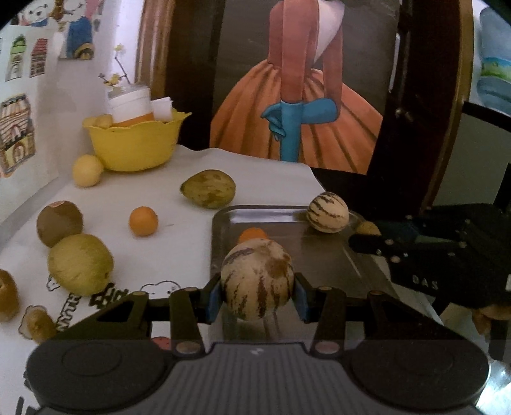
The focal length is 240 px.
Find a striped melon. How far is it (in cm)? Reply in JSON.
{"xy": [258, 274], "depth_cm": 12.9}
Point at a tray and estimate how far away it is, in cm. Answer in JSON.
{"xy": [323, 257], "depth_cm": 25.9}
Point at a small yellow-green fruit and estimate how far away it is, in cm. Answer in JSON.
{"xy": [87, 167], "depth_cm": 31.1}
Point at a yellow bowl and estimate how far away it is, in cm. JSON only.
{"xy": [142, 146], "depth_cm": 35.1}
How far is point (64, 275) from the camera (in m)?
0.139
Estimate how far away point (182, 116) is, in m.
0.445
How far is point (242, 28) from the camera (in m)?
0.541
